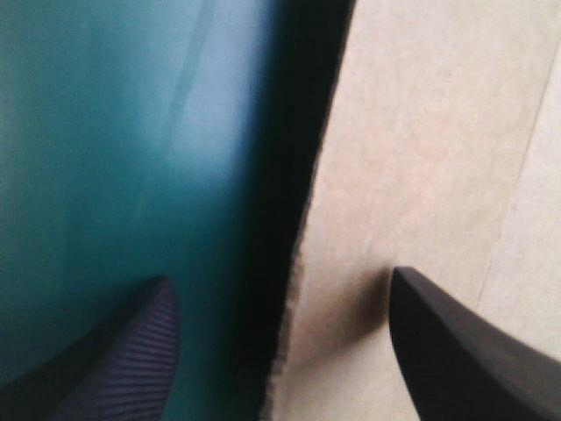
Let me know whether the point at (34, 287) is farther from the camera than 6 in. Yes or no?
No.
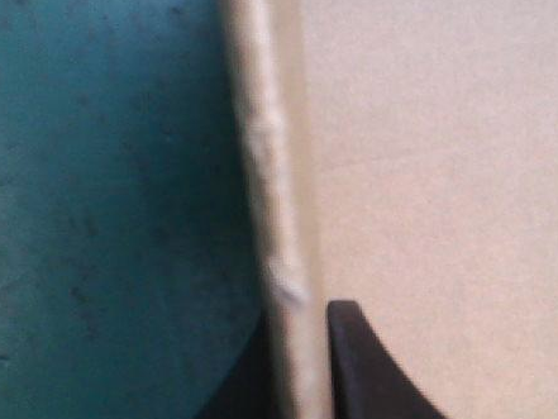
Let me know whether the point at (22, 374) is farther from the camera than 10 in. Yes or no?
No.
